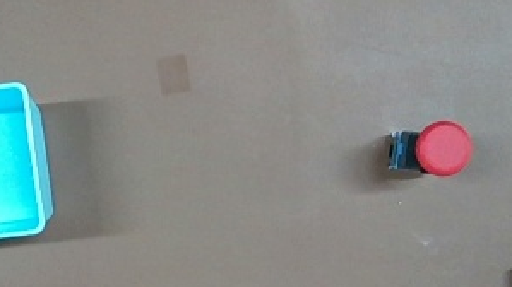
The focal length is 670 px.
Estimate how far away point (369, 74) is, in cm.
53.2
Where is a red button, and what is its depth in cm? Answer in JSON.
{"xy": [446, 147], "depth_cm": 46.6}
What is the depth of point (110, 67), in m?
0.534
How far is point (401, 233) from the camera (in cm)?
54.3
